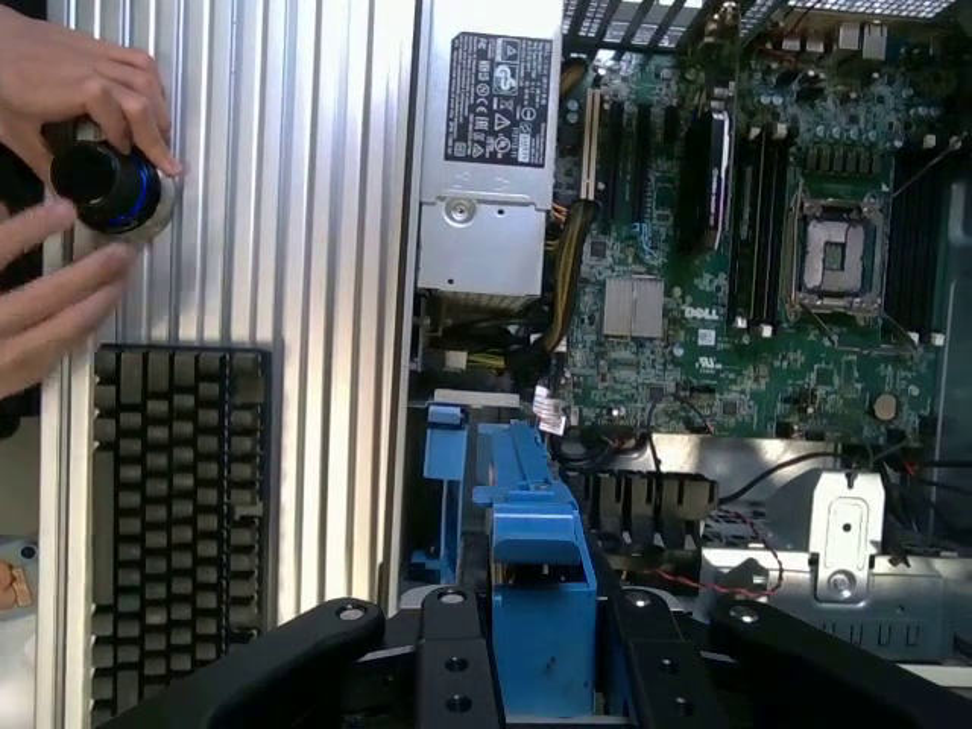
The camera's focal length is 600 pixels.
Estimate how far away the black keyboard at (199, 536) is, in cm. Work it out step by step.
True span ≈ 12.1 cm
Edge pixels: (93, 535), (263, 538)
Apparent span = √((263 − 93)² + (538 − 535)²) = 170 px
Depth = focal length × true span / apparent span = 600 × 12.1 / 170 = 42.7 cm
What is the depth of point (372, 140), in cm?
46.7
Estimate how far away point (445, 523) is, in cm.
34.2
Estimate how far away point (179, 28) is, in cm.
45.8
